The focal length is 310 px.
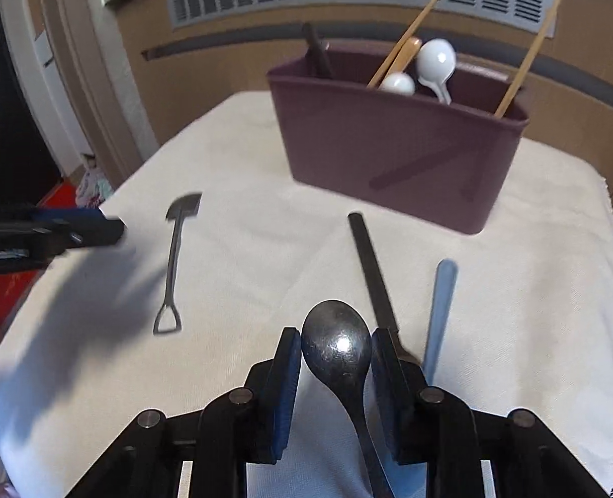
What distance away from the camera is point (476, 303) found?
17.8 cm

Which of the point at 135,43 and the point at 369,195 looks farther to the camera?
the point at 135,43

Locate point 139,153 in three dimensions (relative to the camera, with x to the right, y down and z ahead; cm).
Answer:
(-42.7, -24.0, 67.8)

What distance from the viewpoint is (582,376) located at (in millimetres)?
123

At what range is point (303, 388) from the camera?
0.163m

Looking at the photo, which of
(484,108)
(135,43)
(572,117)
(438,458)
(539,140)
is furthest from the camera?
(135,43)

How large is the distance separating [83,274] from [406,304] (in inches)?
11.49

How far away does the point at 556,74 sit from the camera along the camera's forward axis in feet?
0.742

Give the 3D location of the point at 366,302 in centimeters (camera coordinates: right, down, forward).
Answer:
(3.8, 3.4, 19.3)

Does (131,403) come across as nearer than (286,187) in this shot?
Yes

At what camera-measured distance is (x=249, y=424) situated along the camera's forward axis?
69 mm

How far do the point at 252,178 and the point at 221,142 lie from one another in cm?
10.1

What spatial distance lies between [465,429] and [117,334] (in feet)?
0.763

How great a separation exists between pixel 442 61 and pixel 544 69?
198 mm

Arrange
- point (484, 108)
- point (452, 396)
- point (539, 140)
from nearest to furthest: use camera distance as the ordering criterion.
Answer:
point (452, 396) → point (484, 108) → point (539, 140)

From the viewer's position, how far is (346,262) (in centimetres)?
21.5

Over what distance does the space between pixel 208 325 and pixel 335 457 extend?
116 millimetres

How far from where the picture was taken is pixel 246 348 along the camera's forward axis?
0.183 m

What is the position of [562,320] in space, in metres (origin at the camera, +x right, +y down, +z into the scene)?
(0.170, 0.048, 0.151)

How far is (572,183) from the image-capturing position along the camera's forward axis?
23.1 cm

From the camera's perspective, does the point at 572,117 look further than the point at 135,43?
No

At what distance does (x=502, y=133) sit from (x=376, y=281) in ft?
0.407

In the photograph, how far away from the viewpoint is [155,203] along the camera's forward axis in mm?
296
